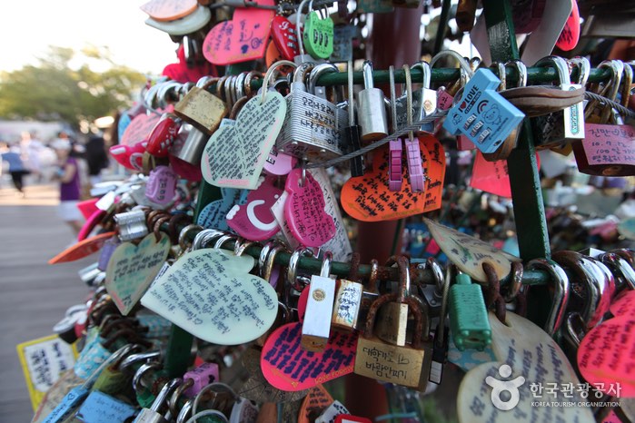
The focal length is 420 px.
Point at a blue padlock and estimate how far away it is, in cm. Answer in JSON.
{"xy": [483, 113], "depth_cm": 24.6}
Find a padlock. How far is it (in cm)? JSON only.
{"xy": [393, 355], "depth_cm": 26.5}
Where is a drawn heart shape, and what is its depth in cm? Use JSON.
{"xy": [215, 298], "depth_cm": 27.9}
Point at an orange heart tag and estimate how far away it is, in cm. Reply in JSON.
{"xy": [401, 201], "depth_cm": 30.8}
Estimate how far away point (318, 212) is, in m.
0.33
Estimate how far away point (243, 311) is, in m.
0.27
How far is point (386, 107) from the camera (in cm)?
29.9
